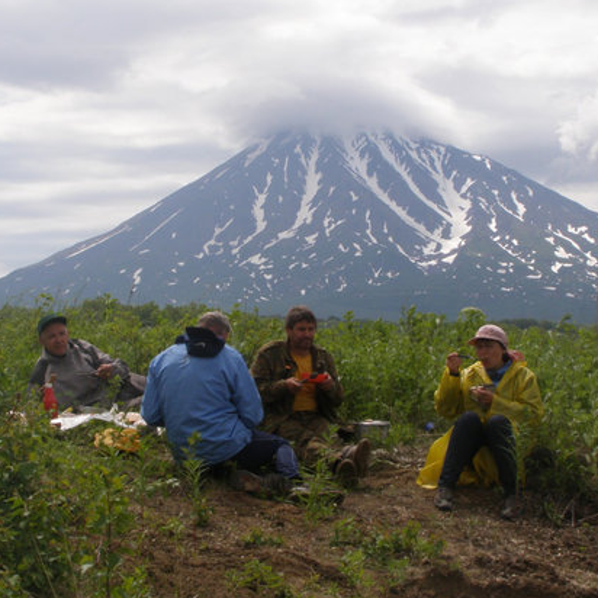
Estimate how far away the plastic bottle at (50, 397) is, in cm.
653.3
